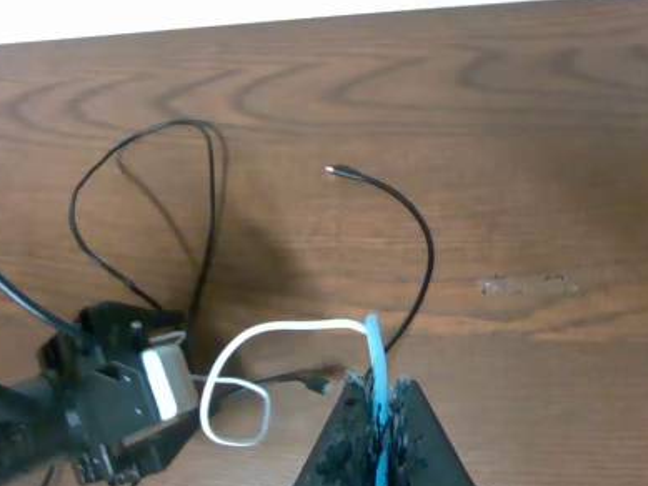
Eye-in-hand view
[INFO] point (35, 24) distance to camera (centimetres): 67
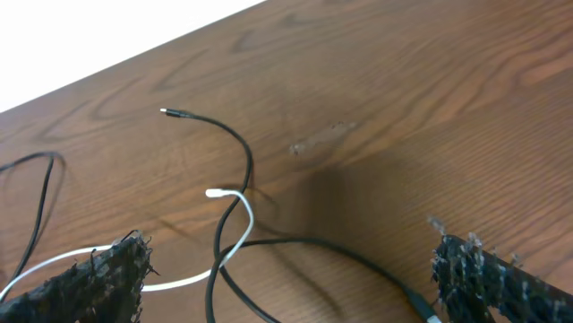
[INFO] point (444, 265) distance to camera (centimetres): 9
